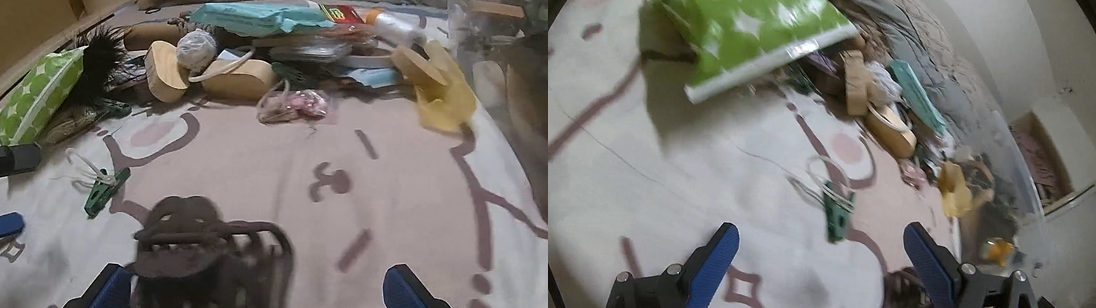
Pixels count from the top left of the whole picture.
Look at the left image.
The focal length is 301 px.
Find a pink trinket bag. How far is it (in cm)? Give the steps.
Location: (295, 104)
Edges: (256, 106), (326, 101)
Size in the image = √((326 − 256)² + (106 − 101)²) = 70 px
Physical size ≈ 6.5 cm
Distance from the camera = focal length × physical size / size in the image = 301 × 6.5 / 70 = 27.9 cm
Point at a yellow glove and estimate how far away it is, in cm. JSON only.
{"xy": [446, 90], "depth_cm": 23.9}
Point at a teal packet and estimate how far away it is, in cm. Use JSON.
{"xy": [251, 17], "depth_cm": 27.1}
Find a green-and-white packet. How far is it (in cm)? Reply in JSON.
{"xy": [42, 94], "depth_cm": 24.1}
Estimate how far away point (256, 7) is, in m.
0.296
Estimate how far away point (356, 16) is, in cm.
39.3
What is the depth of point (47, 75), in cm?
24.4
